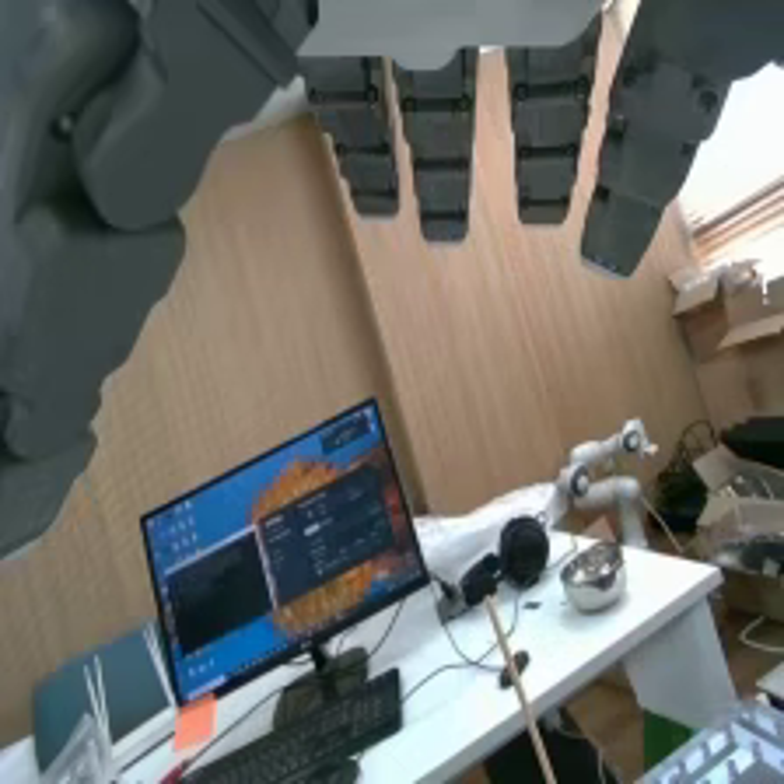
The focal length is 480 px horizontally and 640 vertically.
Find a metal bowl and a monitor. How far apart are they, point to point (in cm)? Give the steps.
Metal bowl: pixel (593, 582), depth ≈ 79.6 cm
Monitor: pixel (260, 565), depth ≈ 101.5 cm
Offset across the image ≈ 61.7 cm
Depth offset = 101.5 − 79.6 = 21.9 cm
Straight-line distance = √(offset across the image² + depth offset²) = √(61.7² + 21.9²) = 65.5 cm
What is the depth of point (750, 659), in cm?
181.2
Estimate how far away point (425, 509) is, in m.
2.655
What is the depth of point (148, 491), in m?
2.572
